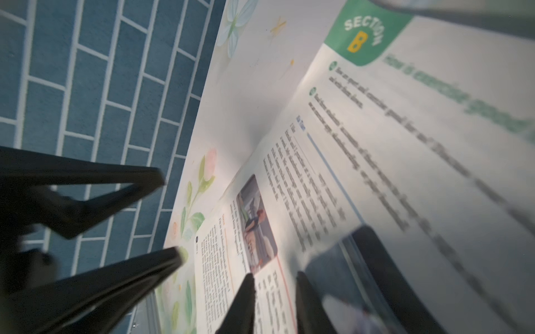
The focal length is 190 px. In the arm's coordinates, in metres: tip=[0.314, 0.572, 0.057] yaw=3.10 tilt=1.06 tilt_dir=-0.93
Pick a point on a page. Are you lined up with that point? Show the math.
Page: at (381, 196)
Where the gripper would land, going straight down: (308, 271)
Offset right in the picture ≈ 0.048 m
Offset up in the picture ≈ 0.037 m
Picture right, in the arm's axes = (cos(yaw), sin(yaw)) = (cos(3.10), sin(3.10)) = (-0.999, 0.042)
Picture up, in the arm's axes = (-sin(yaw), cos(yaw)) = (-0.042, -0.999)
Move = offset right × picture right + offset up × picture up = 0.048 × (-0.999, 0.042) + 0.037 × (-0.042, -0.999) = (-0.050, -0.035) m
Target = tip + move = (0.314, 0.572) + (-0.050, -0.035) = (0.264, 0.537) m
Distance to move = √((-0.050)² + (-0.035)²) = 0.061 m
Lined up (within 0.02 m)? 0.061 ≥ 0.02, so no
